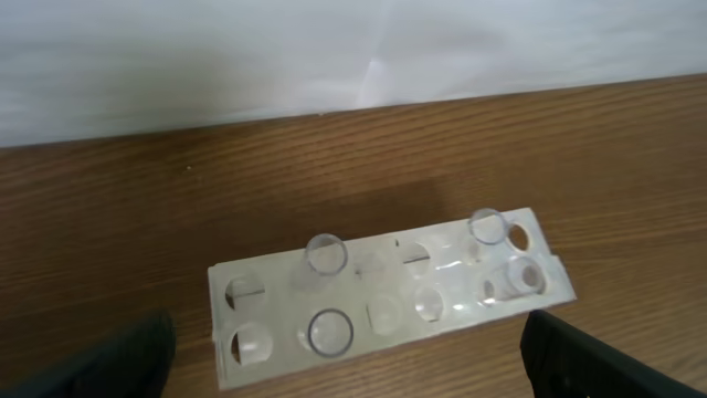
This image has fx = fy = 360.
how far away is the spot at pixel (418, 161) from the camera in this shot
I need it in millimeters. 313 millimeters
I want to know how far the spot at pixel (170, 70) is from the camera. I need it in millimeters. 237 millimeters
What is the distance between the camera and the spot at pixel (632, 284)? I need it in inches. 11.7 inches
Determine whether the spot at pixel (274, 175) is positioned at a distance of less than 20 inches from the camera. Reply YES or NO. YES
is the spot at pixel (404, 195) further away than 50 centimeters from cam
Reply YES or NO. NO
